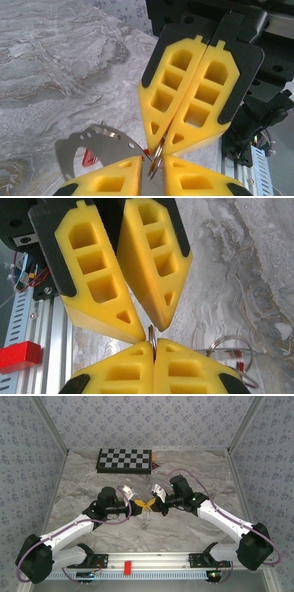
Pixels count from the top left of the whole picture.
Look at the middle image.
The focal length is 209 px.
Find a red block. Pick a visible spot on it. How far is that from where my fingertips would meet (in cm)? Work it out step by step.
Where the fingertips would meet: at (153, 350), depth: about 9.3 cm
Red block: at (14, 356), depth: about 29.8 cm
Forward = object depth - fingertip depth = 29.8 - 9.3 = 20.5 cm
Right of the fingertips: about -19.9 cm
Down from the fingertips: about 8.6 cm
Straight-line distance = sqrt(forward^2 + right^2 + down^2) = sqrt(20.5^2 + (-19.9)^2 + 8.6^2) = 29.8 cm
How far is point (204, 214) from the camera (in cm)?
40.2
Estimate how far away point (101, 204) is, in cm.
11.7
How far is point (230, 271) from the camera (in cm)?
32.1
